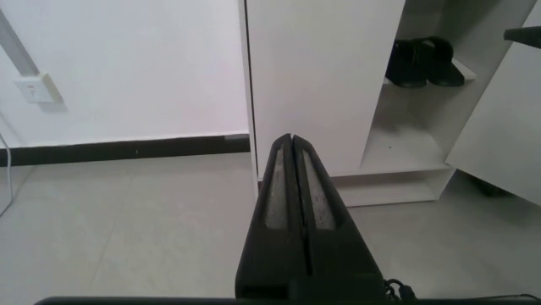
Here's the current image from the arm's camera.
Let me know the depth of the point at (268, 129). In centimeters, please. Tell me briefly.
Measured from the camera, the point at (268, 129) is 48.9 centimetres away.
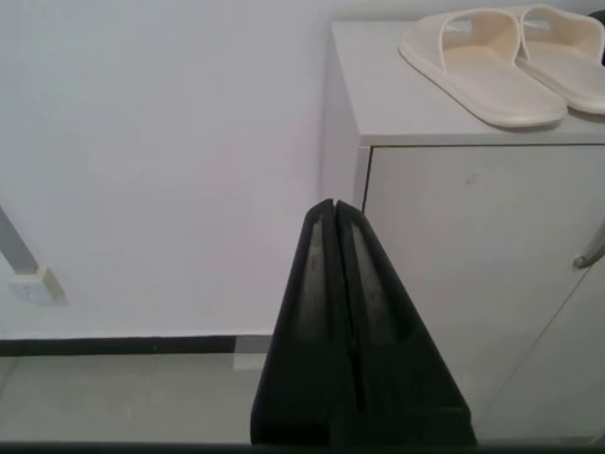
Let me know the depth of the point at (103, 202). In centimeters, please. Tell me briefly.
Measured from the camera, the point at (103, 202) is 59.9 centimetres away.
